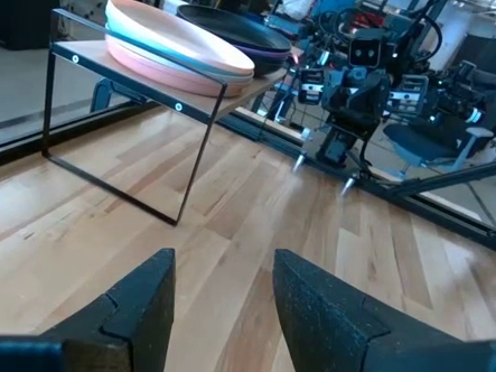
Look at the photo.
<question>Please report the up or down distance, in the wrist camera image, between the gripper's pointing line and the peach-pink plate at (x=177, y=76). Use cm. Use a full sentence.</question>
<answer>In the gripper frame, the vertical correction needed to align with the peach-pink plate at (x=177, y=76) is 5.0 centimeters up.</answer>
<question>Looking down from my wrist, is the peach-pink plate at (x=177, y=76) off to my left?</question>
<answer>yes</answer>
<question>Along the line the hand is pointing, how far ahead of the fingertips does the peach-pink plate at (x=177, y=76) lie, in cm? Use a full sentence.</question>
<answer>The along-axis distance from the fingertips to the peach-pink plate at (x=177, y=76) works out to 28.0 centimeters.</answer>
